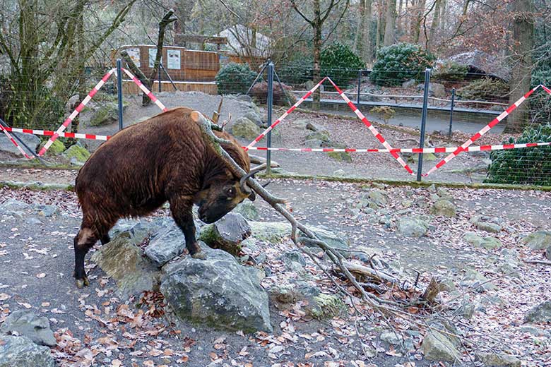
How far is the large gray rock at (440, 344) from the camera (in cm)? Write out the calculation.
Endpoints: (421, 350), (458, 350)
Actual size ~ 29.2 cm
Size in the image = 458 - 421 = 37 px
Focal length ~ 540 px
Depth = focal length * actual size / size in the image = 540 * 29.2 / 37 = 426.2 cm
